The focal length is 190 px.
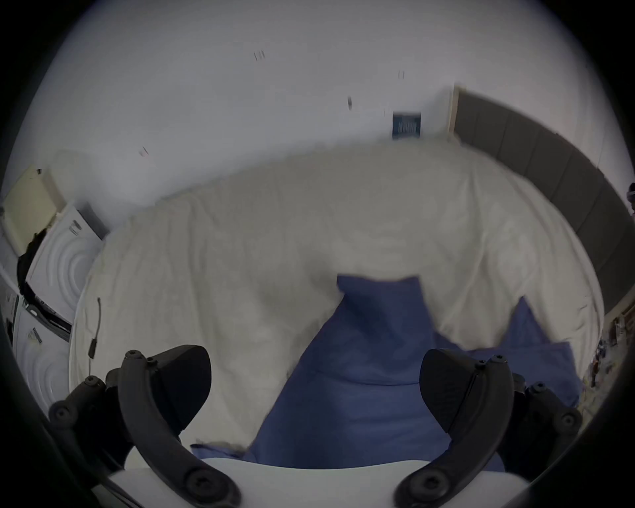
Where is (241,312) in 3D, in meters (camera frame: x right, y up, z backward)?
(-0.120, -0.090, -0.272)

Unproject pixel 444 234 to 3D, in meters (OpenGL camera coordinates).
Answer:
(0.245, 0.040, -0.310)

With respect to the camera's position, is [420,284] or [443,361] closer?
[443,361]

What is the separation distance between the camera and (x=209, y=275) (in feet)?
1.072

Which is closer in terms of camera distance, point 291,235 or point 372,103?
point 291,235

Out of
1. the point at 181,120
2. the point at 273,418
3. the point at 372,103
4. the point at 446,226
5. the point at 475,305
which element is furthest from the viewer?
the point at 372,103

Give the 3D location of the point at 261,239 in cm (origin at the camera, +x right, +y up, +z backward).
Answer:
(-11.2, 3.0, -36.4)

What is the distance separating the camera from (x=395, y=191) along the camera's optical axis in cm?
40.8

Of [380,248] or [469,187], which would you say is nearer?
[380,248]

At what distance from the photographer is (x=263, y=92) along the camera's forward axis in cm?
53.9

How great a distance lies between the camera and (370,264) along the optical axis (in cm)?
29.8

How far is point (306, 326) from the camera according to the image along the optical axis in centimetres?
24.9

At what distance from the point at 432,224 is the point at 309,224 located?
25.1 cm

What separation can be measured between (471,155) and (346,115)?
1.804 feet

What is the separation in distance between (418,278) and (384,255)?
0.223ft

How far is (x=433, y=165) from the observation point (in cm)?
47.3

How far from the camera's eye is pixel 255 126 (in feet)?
2.098

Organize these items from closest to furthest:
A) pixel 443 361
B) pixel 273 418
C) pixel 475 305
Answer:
pixel 443 361
pixel 273 418
pixel 475 305

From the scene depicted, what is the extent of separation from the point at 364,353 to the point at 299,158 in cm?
60.4

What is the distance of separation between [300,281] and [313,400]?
6.88 inches

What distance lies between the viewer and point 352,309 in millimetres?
251

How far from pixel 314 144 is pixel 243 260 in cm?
66.8

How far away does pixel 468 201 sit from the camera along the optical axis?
0.353m
